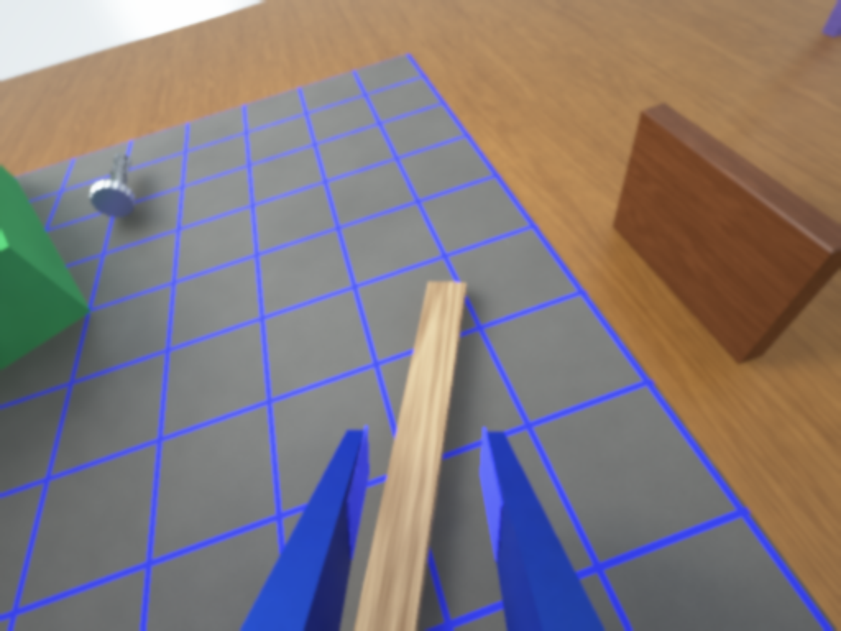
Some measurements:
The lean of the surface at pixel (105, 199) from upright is 0 degrees.
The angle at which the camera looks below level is 52 degrees.
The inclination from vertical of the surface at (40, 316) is 0 degrees.
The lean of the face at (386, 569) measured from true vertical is 90 degrees.
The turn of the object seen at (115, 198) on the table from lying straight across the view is 73 degrees.
